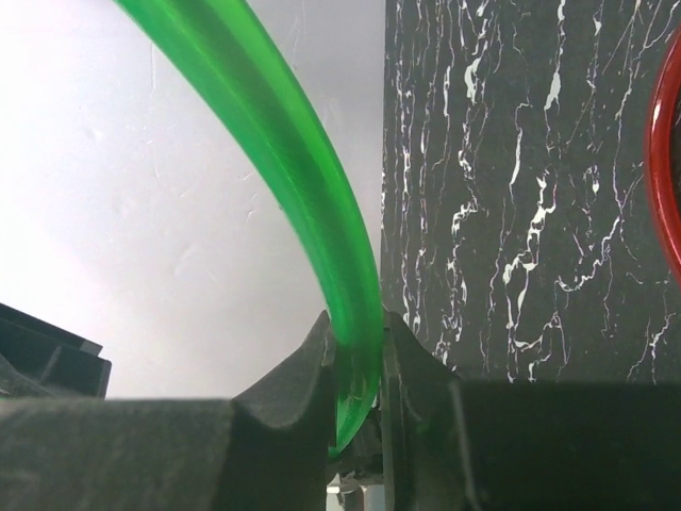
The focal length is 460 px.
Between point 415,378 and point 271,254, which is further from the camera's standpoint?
point 271,254

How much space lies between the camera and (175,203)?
728 millimetres

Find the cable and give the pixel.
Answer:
[270, 139]

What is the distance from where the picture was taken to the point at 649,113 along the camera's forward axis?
24.8 cm

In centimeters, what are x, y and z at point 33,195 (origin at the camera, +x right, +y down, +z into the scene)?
(-43.5, -8.5, 68.0)

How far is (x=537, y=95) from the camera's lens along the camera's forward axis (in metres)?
0.356

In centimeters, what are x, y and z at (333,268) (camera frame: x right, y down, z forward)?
(-0.1, 0.3, 9.1)

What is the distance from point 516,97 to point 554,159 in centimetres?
7.3

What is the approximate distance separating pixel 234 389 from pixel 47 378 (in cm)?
68.2

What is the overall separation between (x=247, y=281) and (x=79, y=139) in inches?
12.62

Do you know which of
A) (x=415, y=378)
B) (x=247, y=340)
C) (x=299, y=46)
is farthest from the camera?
(x=247, y=340)

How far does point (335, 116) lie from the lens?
0.739 metres

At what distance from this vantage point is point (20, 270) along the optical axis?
70.9cm

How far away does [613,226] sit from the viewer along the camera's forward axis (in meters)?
0.294

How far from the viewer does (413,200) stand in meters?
0.618

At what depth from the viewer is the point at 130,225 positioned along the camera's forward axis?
724 mm

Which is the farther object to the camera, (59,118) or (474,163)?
(59,118)

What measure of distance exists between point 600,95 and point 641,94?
0.032 m
